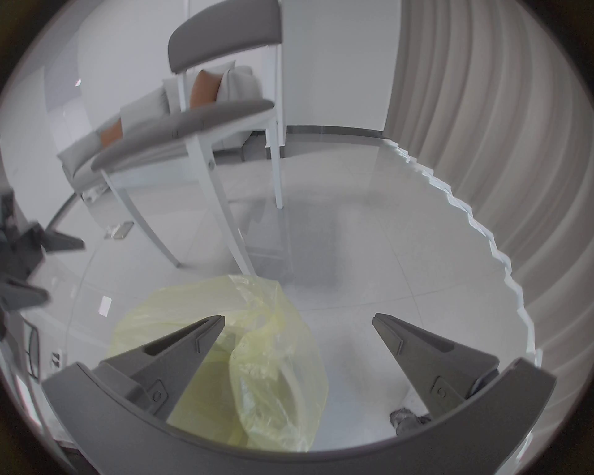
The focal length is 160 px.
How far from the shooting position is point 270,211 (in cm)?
71.7

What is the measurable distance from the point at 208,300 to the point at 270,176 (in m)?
0.768

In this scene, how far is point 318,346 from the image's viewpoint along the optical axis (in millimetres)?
362

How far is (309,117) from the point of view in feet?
4.918

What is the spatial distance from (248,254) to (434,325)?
665 millimetres

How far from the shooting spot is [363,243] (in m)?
0.581

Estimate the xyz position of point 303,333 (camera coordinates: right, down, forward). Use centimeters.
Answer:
(1.6, 25.2, 38.7)

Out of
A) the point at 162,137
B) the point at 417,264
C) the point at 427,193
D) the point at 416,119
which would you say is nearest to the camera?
the point at 162,137

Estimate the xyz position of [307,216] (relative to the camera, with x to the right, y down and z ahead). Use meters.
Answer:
(0.045, -0.095, 0.688)

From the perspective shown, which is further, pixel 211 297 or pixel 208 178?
pixel 211 297

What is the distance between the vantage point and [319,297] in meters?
0.452

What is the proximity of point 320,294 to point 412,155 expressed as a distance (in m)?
1.535

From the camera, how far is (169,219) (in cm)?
71.5

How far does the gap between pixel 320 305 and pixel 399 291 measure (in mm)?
264

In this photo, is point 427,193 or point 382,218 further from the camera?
point 427,193

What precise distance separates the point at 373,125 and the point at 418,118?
605 millimetres

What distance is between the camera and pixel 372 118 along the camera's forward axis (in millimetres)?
1466

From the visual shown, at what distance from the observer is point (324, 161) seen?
1085 mm

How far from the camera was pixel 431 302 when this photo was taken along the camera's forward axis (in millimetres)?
408

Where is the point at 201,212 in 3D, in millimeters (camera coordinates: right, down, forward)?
(-480, -130, 734)

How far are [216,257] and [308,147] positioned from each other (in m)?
1.221

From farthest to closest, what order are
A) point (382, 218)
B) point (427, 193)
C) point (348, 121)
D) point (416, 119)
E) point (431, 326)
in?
point (348, 121), point (416, 119), point (427, 193), point (382, 218), point (431, 326)

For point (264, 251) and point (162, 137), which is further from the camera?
point (264, 251)
